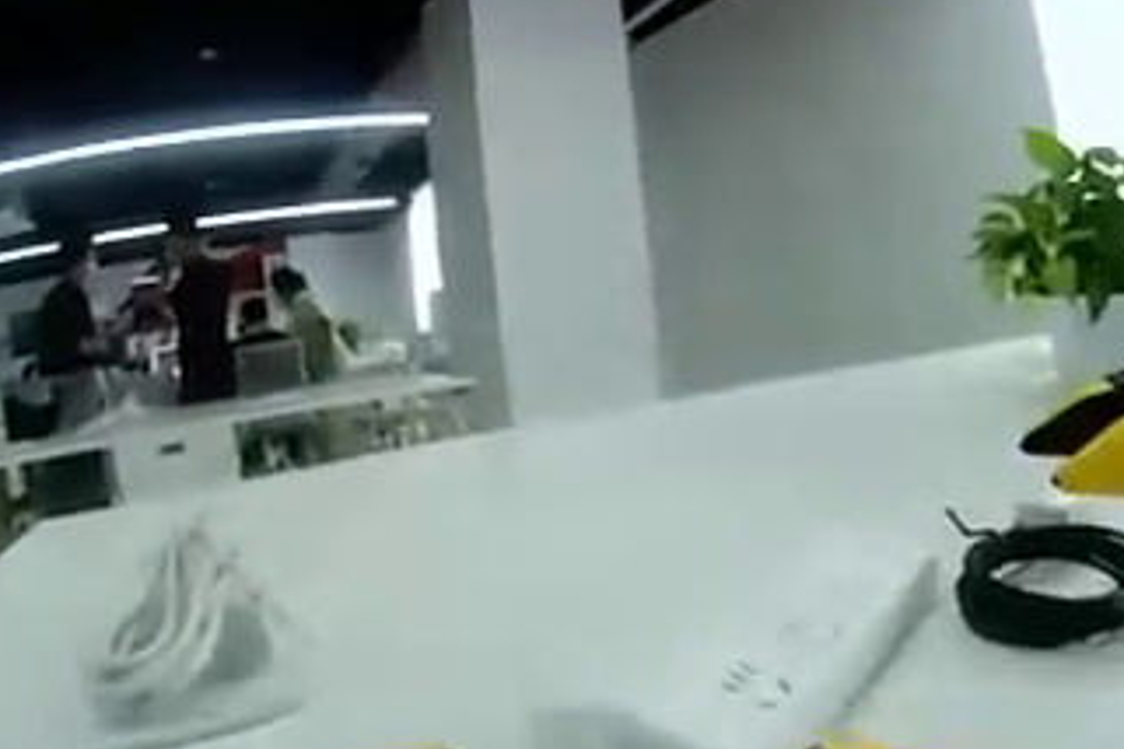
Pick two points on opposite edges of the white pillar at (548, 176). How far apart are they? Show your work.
Real size ~ 84.1 cm
Opposite edges: (434, 188), (640, 168)
Size in pixels = sqrt((640 - 434)**2 + (188 - 168)**2) = 207 px
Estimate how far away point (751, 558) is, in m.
0.441
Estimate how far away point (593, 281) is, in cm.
283.7
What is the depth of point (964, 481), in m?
0.537
